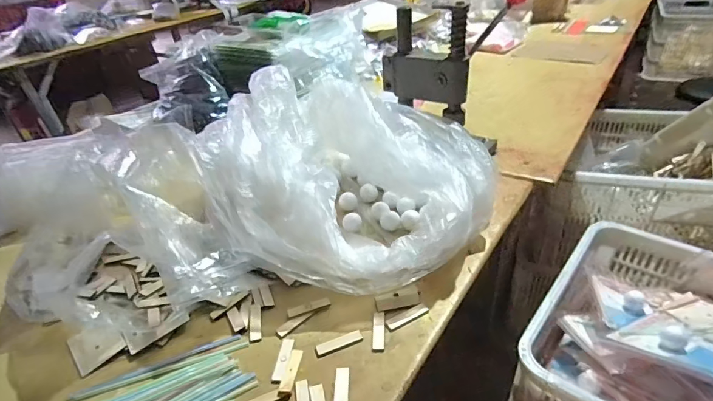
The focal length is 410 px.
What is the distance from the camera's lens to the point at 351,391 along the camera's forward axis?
0.459m

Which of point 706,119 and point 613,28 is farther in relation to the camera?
point 613,28

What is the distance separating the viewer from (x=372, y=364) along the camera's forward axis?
48.8cm

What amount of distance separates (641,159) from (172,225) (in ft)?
4.340

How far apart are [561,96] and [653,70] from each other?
60.06 inches

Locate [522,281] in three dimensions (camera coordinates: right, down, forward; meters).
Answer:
(0.507, 0.249, 1.239)

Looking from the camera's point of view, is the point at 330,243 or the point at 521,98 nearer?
the point at 330,243

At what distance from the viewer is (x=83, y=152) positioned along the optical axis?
905mm

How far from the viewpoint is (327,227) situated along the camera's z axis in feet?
1.873

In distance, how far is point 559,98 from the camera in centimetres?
112.8

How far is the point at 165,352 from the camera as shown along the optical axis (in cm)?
52.9

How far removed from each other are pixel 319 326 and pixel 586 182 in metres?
0.801

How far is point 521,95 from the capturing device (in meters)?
1.229

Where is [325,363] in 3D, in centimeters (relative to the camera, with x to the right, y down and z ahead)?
(-3.8, 20.1, 49.2)

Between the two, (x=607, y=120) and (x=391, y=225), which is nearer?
(x=391, y=225)

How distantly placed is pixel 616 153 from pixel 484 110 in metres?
0.460

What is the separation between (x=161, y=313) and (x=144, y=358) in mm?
60

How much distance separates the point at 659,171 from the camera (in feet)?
4.097

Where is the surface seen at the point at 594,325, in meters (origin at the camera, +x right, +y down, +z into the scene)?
(0.422, 0.222, 0.717)

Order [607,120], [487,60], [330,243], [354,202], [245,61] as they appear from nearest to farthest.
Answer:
[330,243] < [354,202] < [245,61] < [607,120] < [487,60]

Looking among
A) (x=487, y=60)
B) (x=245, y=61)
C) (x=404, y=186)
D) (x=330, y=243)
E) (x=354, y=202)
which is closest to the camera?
(x=330, y=243)

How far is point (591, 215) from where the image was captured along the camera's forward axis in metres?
1.075

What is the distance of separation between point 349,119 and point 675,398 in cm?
66.4
